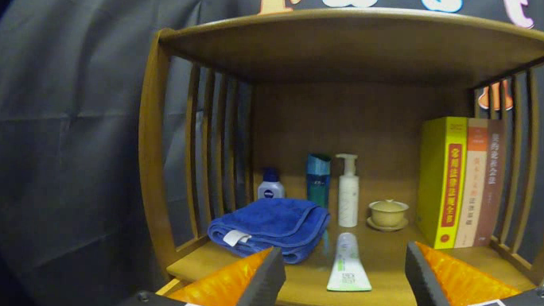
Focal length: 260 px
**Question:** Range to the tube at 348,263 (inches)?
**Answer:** 13.2 inches.

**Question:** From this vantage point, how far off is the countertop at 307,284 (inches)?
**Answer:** 12.6 inches.

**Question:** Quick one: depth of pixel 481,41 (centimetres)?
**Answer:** 21.9 centimetres.

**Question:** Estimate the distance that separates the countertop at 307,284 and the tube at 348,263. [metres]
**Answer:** 0.071 metres.

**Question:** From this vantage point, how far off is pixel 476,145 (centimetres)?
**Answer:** 33.0 centimetres.

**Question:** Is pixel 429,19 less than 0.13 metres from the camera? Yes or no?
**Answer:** No.

